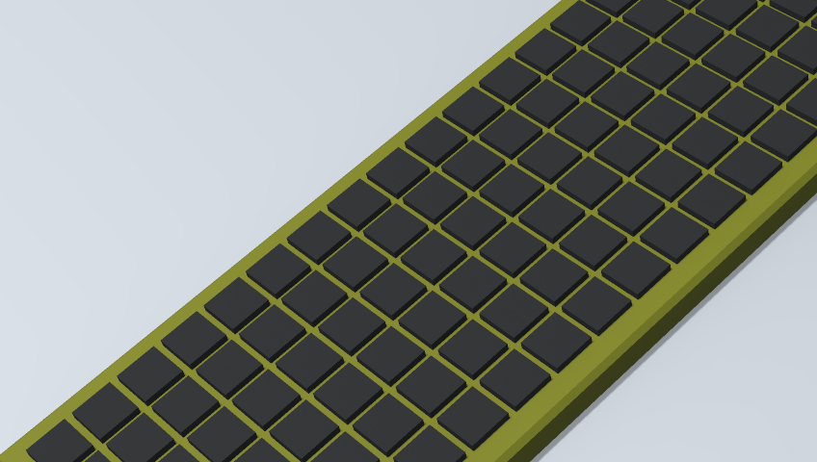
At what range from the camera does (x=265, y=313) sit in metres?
0.595

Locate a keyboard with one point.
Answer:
[485,253]

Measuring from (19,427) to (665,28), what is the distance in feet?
0.891

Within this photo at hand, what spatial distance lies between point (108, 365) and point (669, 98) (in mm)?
217

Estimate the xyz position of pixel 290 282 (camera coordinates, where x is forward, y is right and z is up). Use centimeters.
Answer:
(60.2, -4.0, -1.7)

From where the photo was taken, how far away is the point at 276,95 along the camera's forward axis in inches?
27.07

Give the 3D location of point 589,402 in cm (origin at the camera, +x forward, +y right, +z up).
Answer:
(56.5, 5.7, -5.5)

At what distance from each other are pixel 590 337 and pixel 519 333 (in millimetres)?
23

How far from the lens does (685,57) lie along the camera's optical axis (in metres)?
0.644

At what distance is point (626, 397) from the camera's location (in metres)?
0.568

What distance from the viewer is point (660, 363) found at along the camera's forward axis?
575 mm

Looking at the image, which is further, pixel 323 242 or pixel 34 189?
pixel 34 189

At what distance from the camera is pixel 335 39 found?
0.703 meters

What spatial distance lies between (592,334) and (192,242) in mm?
159

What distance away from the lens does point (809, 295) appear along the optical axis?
58.2 centimetres

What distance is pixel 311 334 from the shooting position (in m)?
0.585

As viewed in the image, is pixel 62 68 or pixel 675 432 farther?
pixel 62 68

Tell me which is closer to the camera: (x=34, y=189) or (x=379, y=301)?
(x=379, y=301)
